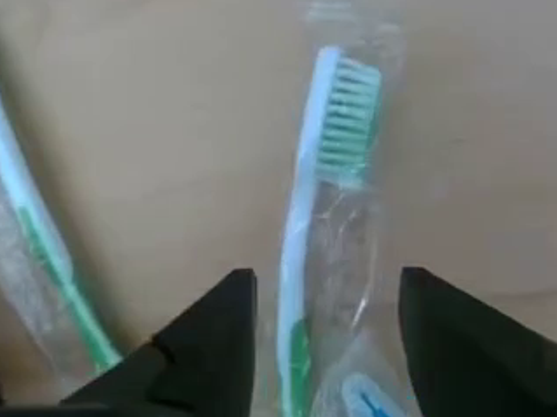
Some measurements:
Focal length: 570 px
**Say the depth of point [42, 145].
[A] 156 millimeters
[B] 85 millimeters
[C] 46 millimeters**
[A]

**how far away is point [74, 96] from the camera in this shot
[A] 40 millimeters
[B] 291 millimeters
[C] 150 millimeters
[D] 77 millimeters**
[C]

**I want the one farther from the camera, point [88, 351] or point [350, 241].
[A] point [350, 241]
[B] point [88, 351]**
[B]

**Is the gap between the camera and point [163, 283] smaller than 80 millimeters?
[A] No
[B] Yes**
[A]

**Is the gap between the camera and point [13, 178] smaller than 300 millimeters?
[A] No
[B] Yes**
[B]

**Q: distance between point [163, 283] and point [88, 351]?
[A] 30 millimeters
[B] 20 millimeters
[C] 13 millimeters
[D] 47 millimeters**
[A]

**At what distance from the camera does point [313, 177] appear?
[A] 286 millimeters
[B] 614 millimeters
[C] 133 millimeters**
[C]

